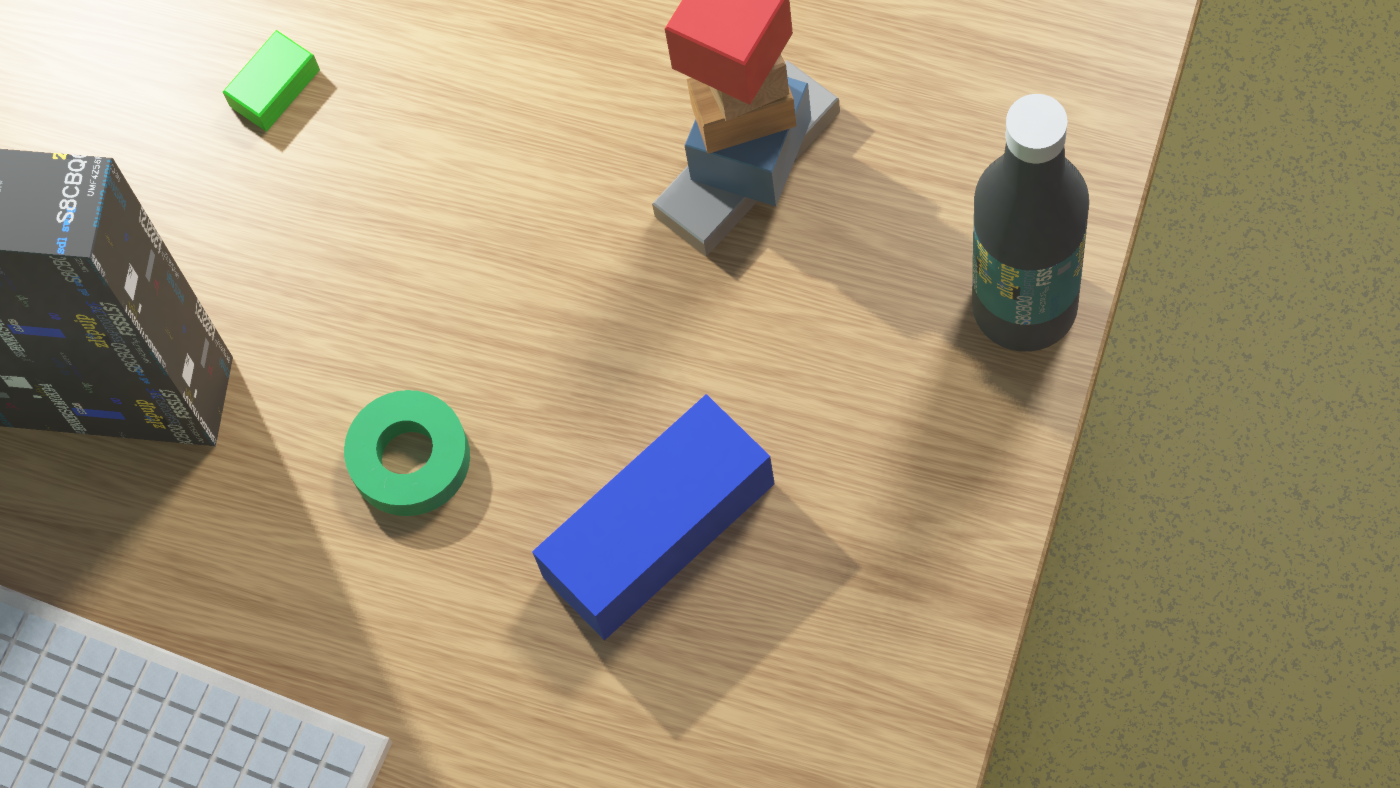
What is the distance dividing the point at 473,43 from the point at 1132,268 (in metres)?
0.927

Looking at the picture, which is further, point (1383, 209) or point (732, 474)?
point (1383, 209)

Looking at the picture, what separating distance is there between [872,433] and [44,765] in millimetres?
489

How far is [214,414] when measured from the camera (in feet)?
5.496

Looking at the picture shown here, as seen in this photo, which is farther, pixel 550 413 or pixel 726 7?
pixel 550 413

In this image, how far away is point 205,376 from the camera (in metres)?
1.651

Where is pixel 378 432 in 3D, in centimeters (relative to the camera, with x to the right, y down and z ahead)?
(-18.0, 2.2, 166.0)

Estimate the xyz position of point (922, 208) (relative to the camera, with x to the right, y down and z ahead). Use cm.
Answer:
(12.8, -10.7, 170.4)

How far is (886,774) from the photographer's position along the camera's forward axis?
1.587m

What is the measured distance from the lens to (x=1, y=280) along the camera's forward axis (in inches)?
58.25

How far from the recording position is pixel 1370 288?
2513 mm

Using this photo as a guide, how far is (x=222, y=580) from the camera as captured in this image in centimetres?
165.5

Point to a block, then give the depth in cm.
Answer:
(655, 516), 160.0 cm

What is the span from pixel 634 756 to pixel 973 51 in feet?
1.518

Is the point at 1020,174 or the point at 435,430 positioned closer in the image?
the point at 1020,174

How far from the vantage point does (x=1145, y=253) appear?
8.334ft

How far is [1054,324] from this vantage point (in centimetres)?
164.0

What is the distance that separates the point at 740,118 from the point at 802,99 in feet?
0.181
